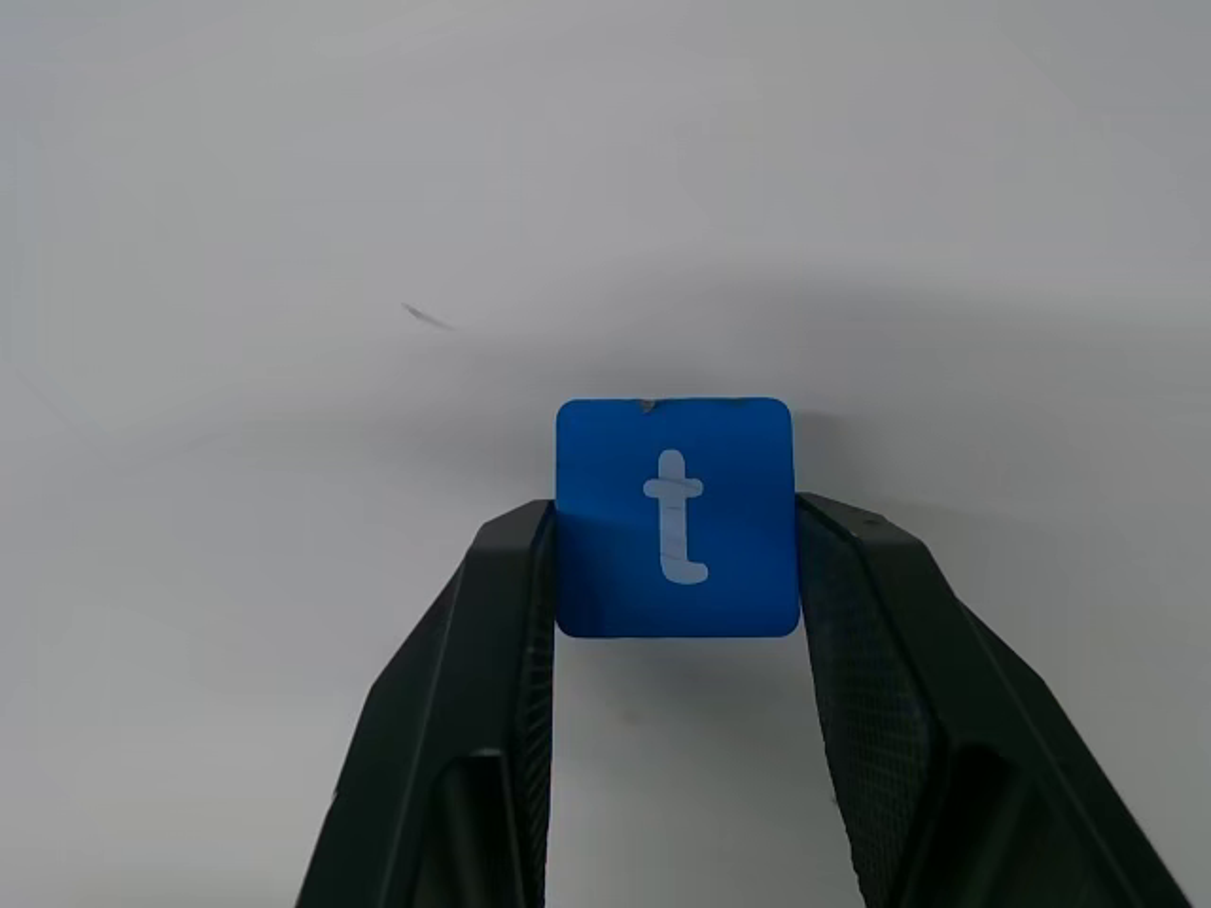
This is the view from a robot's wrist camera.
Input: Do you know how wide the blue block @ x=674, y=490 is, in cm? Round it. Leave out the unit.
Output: 3
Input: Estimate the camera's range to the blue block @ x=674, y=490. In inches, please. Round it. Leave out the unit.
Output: 4
